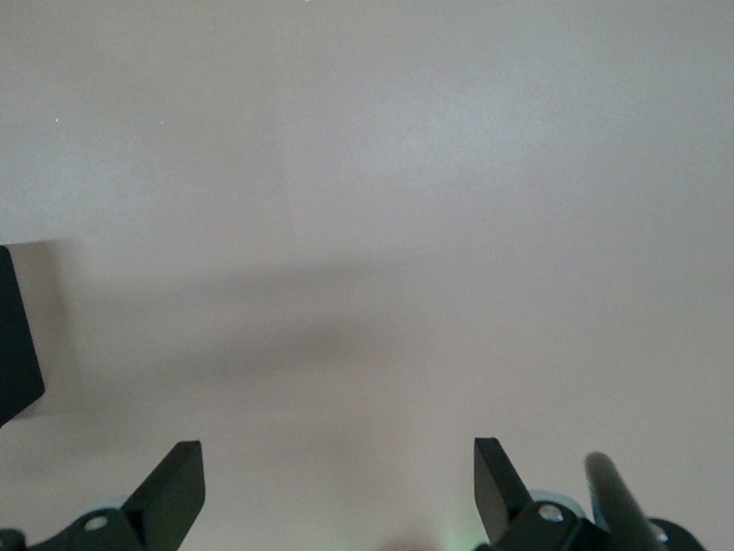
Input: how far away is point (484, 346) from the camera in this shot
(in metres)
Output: 0.623 metres
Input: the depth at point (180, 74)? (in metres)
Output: 0.577 metres
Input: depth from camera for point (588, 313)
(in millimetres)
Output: 610 millimetres
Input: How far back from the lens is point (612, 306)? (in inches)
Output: 23.9 inches
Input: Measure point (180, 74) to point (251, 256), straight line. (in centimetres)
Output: 24.4 centimetres
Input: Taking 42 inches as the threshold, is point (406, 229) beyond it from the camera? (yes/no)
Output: No
